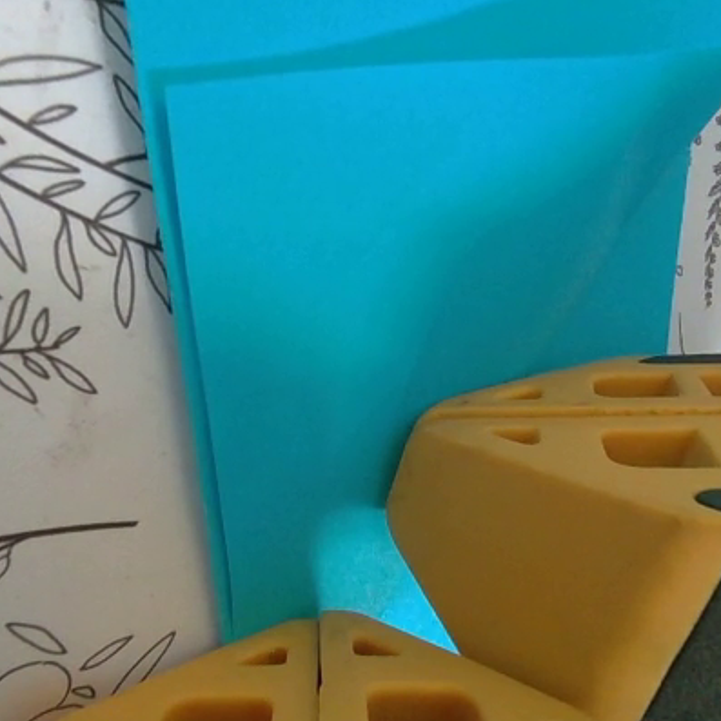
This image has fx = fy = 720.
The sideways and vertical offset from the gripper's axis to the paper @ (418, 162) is 10mm to the right and 60mm up.
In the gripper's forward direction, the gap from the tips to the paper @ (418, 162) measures 10mm.
